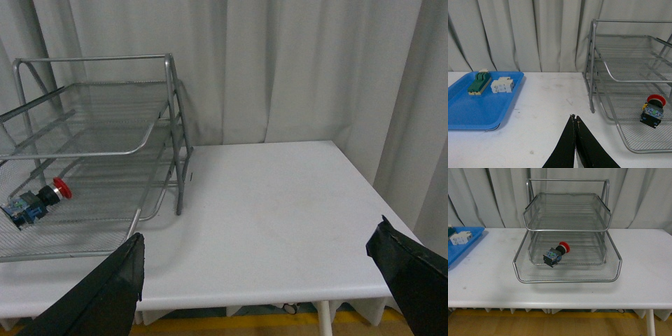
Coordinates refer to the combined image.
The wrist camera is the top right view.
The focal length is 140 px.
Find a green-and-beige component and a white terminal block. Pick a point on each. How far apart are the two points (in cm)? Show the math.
Green-and-beige component: at (479, 82), depth ≈ 57.3 cm
White terminal block: at (502, 85), depth ≈ 54.5 cm
Difference in the image plane ≈ 10.9 cm
Depth difference = 57.3 − 54.5 = 2.8 cm
Distance = √(difference in the image plane² + depth difference²) = √(10.9² + 2.8²) = 11.3 cm
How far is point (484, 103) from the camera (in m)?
0.505
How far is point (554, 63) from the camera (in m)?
0.675
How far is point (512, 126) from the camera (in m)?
0.417
